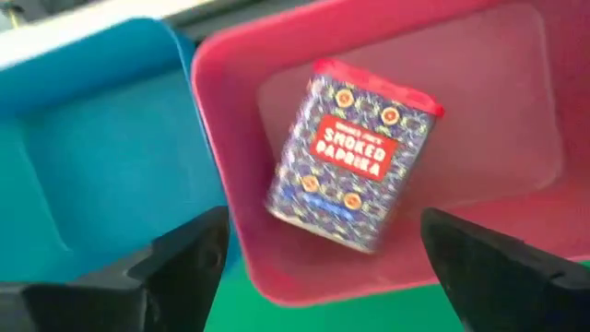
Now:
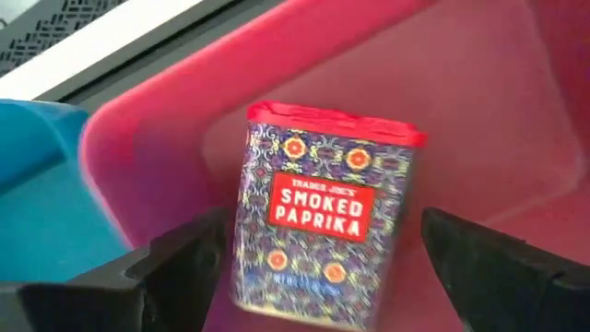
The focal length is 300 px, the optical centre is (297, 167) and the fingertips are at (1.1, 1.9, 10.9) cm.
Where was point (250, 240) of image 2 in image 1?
[293, 164]
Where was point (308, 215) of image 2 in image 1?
[342, 153]
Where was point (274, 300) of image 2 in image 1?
[300, 214]
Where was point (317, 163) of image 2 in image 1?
[358, 113]
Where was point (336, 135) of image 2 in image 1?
[378, 93]
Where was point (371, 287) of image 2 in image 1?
[378, 217]
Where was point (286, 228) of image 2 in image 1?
[322, 160]
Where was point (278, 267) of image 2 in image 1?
[310, 189]
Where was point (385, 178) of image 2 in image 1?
[407, 134]
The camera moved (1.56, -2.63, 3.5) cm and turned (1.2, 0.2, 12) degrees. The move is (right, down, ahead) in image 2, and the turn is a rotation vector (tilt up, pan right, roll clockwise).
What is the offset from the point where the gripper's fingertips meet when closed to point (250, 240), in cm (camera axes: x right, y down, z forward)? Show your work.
Match in image 1: (293, 164)
Lens distortion: small
With the camera's turn undone = (293, 164) rotated by (-1.2, -0.2, -12) degrees = (292, 171)
Disparity in y = 171 - 240 = -69 px
Pixels from centre = 171 - 167 = 4 px
Depth = (focal length * move down - pixels from centre * move ahead) / disparity = (300 * (-2.63) - 4 * 3.5) / (-69) = (-789 - 14) / (-69) = -803 / (-69) = 11.6 cm
Right of the camera = (x - centre x) * depth / focal length = (250 - 297) * 11.6 / 300 = -1.8 cm
Down from the camera = (y - centre y) * depth / focal length = (240 - 167) * 11.6 / 300 = 2.8 cm
From the fingertips = (right, down, depth) - fingertips = (-1.8, 2.8, 11.6) - (1.1, 1.9, 10.9) = (-2.9, 0.9, 0.7) cm
Is that point where the fingertips would close? maybe
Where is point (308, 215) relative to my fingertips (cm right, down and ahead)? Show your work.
Match in image 1: (342, 153)
Lens distortion: small
With the camera's turn undone = (342, 153) rotated by (-1.2, -0.2, -12) degrees = (338, 150)
Disparity in y = 150 - 215 = -65 px
Pixels from centre = 150 - 167 = -17 px
Depth = (focal length * move down - pixels from centre * move ahead) / disparity = (300 * (-2.63) - (-17) * 3.5) / (-65) = (-789 - (-59.5)) / (-65) = -729.5 / (-65) = 11.2 cm
Right of the camera = (x - centre x) * depth / focal length = (308 - 297) * 11.2 / 300 = 0.4 cm
Down from the camera = (y - centre y) * depth / focal length = (215 - 167) * 11.2 / 300 = 1.8 cm
From the fingertips = (right, down, depth) - fingertips = (0.4, 1.8, 11.2) - (1.1, 1.9, 10.9) = (-0.7, -0.1, 0.3) cm
Is that point where the fingertips would close? yes
